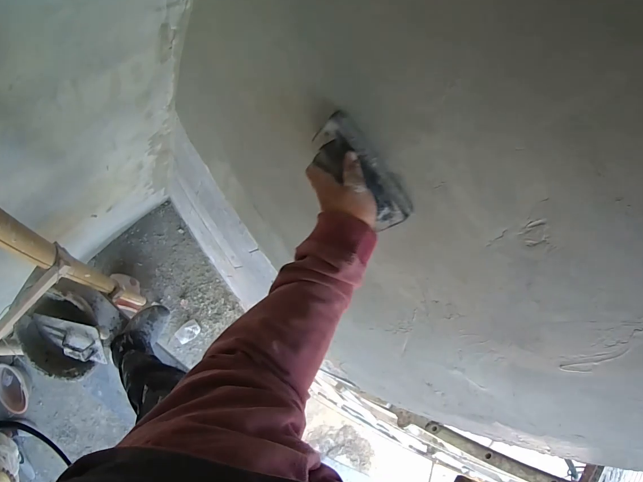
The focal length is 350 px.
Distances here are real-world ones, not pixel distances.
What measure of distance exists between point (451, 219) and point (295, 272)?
185mm

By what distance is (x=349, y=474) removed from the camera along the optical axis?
51.50 inches

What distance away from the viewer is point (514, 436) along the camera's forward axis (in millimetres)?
548

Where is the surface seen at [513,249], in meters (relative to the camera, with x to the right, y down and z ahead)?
(0.204, 0.011, 0.332)

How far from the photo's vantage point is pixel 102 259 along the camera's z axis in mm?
1831

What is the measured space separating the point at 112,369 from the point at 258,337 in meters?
0.866

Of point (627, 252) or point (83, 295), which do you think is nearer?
point (627, 252)

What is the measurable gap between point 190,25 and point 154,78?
0.618ft

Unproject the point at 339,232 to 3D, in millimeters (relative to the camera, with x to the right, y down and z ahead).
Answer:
(20, -9, 383)

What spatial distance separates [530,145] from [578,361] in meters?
0.289

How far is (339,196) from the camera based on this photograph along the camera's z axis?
396 millimetres

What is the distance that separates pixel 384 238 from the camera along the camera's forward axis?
1.684 feet

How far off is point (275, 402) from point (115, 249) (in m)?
2.032

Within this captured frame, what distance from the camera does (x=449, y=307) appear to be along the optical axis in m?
0.484

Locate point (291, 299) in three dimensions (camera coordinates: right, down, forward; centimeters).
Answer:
(-3.1, 5.9, 34.9)

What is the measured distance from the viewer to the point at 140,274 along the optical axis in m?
1.891

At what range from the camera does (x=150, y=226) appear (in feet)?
6.470

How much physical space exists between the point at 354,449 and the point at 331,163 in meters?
6.568

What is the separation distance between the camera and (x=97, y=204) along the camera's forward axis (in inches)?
45.16
